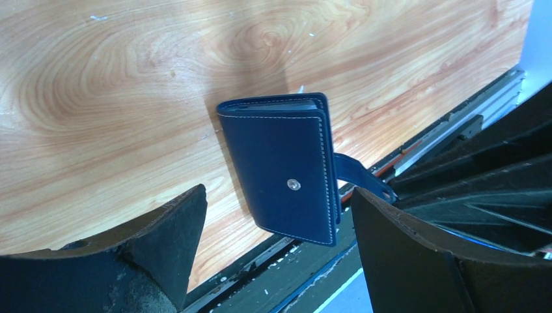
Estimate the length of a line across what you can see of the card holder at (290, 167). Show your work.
Real span ≈ 10.2 cm
Edge pixels: (247, 98), (336, 224)
Span in the image = sqrt((336 - 247)^2 + (224 - 98)^2) = 154 px
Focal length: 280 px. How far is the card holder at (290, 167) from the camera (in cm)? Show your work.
Distance = focal length * real span / span in the image = 280 * 10.2 / 154 = 18.5 cm
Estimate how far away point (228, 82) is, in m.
0.191
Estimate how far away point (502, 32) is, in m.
0.447
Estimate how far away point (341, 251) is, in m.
0.351
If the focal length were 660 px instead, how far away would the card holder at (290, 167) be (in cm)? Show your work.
Distance = focal length * real span / span in the image = 660 * 10.2 / 154 = 43.7 cm
